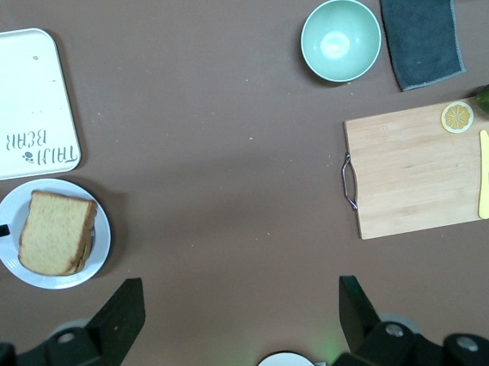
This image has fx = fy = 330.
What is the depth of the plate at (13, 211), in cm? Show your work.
Physical size ≈ 20.3 cm
Edges: (10, 234), (110, 234)
Size in the image = 110 − 10 = 100 px
Distance from the camera = focal length × physical size ÷ size in the image = 330 × 20.3 ÷ 100 = 67.0 cm
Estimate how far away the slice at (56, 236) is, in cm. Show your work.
Physical size ≈ 14.7 cm
Edges: (49, 274), (64, 196)
Size in the image = √((64 − 49)² + (274 − 196)²) = 79 px
Distance from the camera = focal length × physical size ÷ size in the image = 330 × 14.7 ÷ 79 = 61.4 cm
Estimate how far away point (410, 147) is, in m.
0.625
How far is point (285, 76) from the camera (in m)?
0.613
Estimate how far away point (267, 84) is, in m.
0.616
